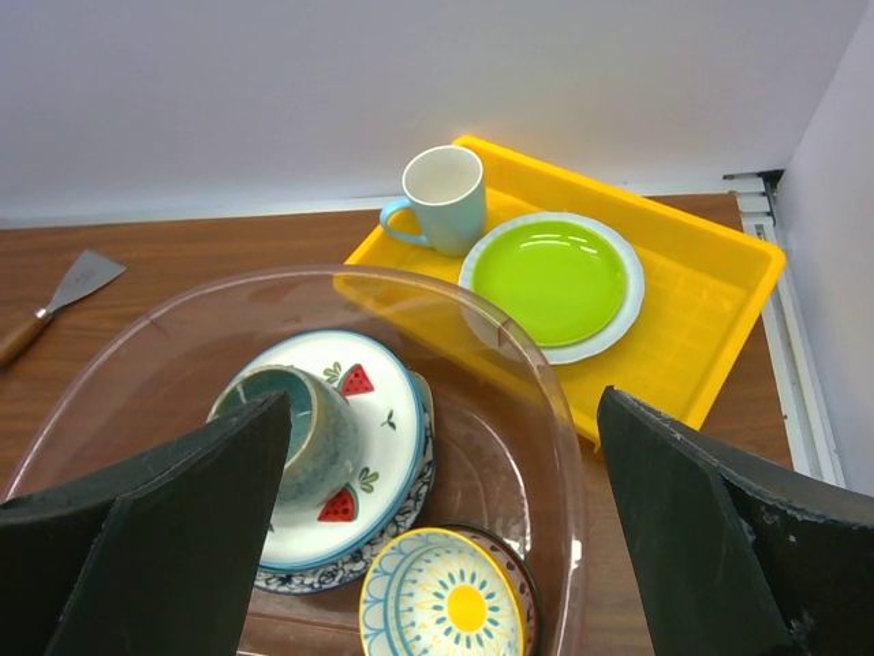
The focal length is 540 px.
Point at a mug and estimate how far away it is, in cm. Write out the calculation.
Pixel: (444, 187)
Edges: (424, 245), (458, 146)
Span in pixels = √((458 - 424)² + (245 - 146)²) = 105 px
Physical span ≈ 11.2 cm
Depth = focal length · physical span / span in pixels = 540 · 11.2 / 105 = 57.6 cm
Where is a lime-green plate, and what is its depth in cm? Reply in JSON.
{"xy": [553, 274], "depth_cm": 54.5}
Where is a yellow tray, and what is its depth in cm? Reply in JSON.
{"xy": [712, 274], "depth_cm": 53.8}
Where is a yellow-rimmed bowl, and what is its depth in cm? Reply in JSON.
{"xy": [434, 593], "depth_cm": 39.5}
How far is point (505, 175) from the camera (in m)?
0.61
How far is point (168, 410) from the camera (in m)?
0.50
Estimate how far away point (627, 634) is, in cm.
41.1
